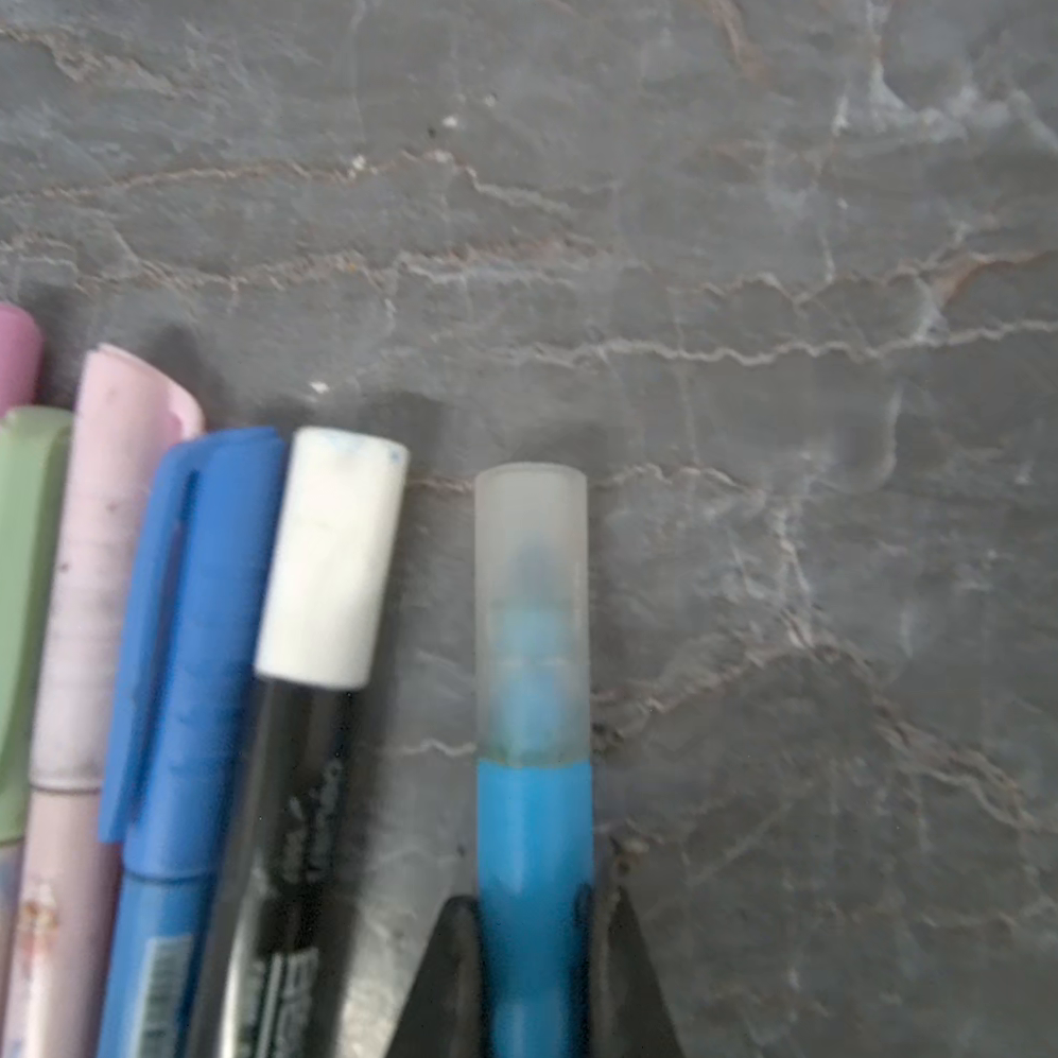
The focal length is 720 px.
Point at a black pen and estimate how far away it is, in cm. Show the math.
Pixel: (346, 477)
Opposite edges: (232, 806), (337, 825)
Size in pixels = sqrt((337 - 232)**2 + (825 - 806)**2) = 107 px
Real size ~ 1.3 cm
Distance from the camera = focal length * real size / size in pixels = 720 * 1.3 / 107 = 8.7 cm
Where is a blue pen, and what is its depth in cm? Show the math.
Pixel: (537, 848)
Opposite edges: (477, 827), (591, 826)
Size in pixels = sqrt((591 - 477)**2 + (827 - 826)**2) = 114 px
Real size ~ 1.4 cm
Distance from the camera = focal length * real size / size in pixels = 720 * 1.4 / 114 = 8.8 cm
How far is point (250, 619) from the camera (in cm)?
9.5
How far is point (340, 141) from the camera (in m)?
0.116
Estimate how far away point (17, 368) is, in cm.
10.9
